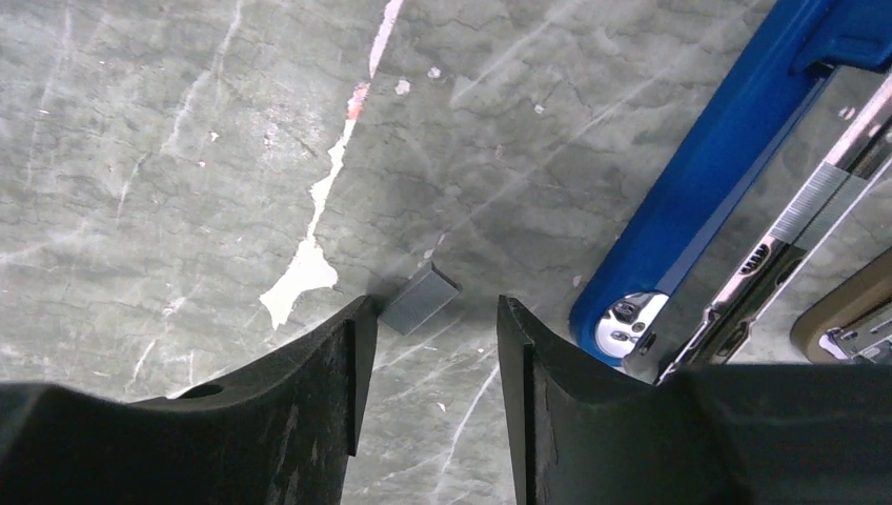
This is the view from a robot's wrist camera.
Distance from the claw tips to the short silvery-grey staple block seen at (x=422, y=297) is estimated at 0.6 centimeters.
